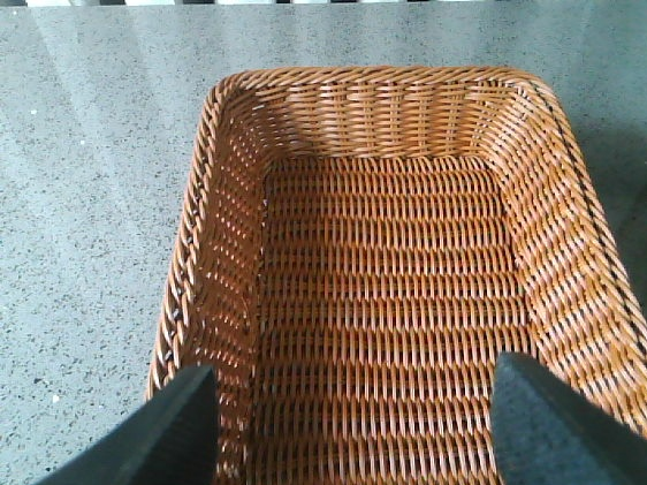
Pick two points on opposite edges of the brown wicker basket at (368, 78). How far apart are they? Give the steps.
True size: about 24.2 cm
Edges: (161, 309), (639, 309)
Apparent size = 639 - 161 = 478 px
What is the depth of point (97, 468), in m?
0.08
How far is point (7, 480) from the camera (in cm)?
29.7
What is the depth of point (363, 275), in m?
0.37
